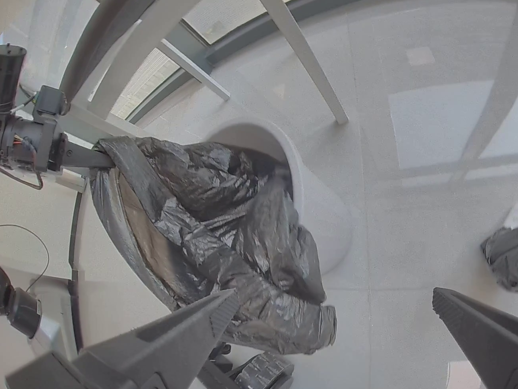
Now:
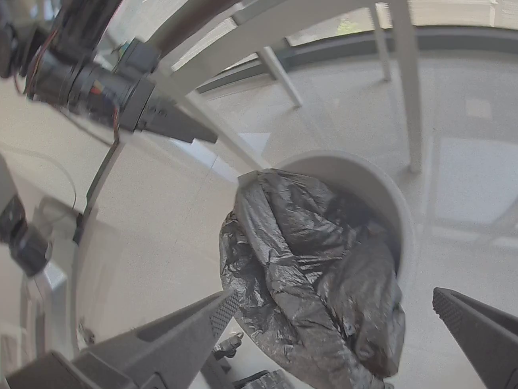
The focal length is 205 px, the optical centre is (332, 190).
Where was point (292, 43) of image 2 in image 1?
[208, 41]
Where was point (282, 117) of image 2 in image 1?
[215, 114]
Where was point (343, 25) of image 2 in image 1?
[251, 9]
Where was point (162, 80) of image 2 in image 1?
[82, 114]
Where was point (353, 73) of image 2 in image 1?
[270, 52]
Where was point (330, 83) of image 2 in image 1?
[252, 67]
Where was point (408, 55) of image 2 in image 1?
[277, 10]
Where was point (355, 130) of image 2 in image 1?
[281, 103]
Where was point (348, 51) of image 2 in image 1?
[262, 33]
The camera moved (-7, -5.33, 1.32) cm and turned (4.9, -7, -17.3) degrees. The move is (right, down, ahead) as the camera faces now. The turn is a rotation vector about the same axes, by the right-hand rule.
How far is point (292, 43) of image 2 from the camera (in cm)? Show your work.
Same point in image 1: (208, 41)
Lens distortion: too large to triangulate
Depth by eye ≈ 85.2 cm
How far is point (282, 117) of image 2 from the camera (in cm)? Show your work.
Same point in image 1: (215, 114)
Lens distortion: too large to triangulate
Depth by eye ≈ 72.4 cm
